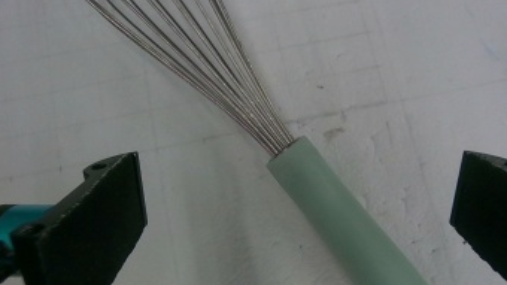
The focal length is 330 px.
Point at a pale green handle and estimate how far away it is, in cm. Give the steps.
Pixel: (391, 284)
Edge pixels: (340, 262), (381, 229)
Size in pixels = √((381 − 340)² + (262 − 229)²) = 53 px
Physical size ≈ 2.3 cm
Distance = focal length × physical size ÷ size in pixels = 330 × 2.3 ÷ 53 = 14.3 cm
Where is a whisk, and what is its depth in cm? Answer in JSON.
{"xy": [164, 8], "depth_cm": 17.2}
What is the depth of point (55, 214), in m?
0.063
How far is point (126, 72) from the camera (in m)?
0.166
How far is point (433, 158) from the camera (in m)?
0.162
